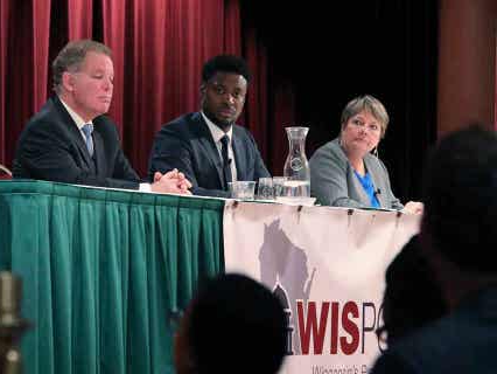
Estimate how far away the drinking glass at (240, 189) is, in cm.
735.2
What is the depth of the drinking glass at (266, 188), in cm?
765.2
